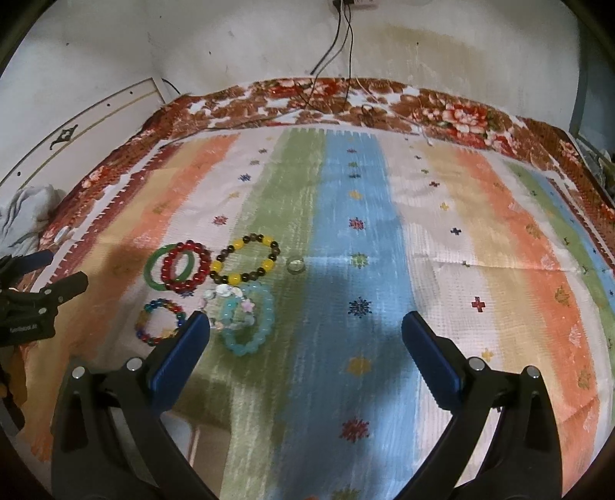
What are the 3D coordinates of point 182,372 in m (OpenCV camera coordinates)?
(-0.048, 0.048, 0.073)

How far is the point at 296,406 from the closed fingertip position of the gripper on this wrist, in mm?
98

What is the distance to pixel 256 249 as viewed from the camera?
285 mm

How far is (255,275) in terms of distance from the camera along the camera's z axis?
25.2cm

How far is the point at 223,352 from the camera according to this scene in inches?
7.71

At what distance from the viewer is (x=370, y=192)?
1.152 feet

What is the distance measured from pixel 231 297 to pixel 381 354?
6.28 inches

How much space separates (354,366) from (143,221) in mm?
389

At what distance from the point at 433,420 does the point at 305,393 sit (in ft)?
0.376

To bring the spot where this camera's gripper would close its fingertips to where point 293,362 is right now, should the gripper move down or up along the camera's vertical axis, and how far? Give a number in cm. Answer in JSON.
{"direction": "down", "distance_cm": 6.3}

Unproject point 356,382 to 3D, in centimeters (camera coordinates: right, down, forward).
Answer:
(4.1, 11.2, 17.2)

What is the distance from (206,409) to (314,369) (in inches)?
4.13

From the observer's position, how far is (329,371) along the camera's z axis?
0.596 feet

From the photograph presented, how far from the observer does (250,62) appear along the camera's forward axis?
764mm

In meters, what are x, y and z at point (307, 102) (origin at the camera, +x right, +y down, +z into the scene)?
(-0.001, -0.494, 0.690)

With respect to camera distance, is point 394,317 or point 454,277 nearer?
point 394,317

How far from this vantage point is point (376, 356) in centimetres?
18.7

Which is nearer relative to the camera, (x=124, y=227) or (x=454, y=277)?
(x=454, y=277)

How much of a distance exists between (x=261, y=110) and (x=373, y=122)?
0.358 metres

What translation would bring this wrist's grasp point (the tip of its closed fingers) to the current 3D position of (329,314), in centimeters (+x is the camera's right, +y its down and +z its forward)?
(2.0, 2.7, 9.2)

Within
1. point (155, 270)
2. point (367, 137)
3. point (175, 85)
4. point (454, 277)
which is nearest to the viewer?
point (454, 277)

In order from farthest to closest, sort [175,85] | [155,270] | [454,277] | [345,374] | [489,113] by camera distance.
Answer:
[175,85]
[489,113]
[155,270]
[454,277]
[345,374]

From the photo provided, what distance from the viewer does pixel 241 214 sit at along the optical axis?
1.087 feet

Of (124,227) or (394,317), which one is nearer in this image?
(394,317)

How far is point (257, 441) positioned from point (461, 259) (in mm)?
296

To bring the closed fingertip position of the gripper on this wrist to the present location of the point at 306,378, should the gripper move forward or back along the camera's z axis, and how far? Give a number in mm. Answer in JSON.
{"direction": "forward", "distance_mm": 50}

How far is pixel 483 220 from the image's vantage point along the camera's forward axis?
29.9cm
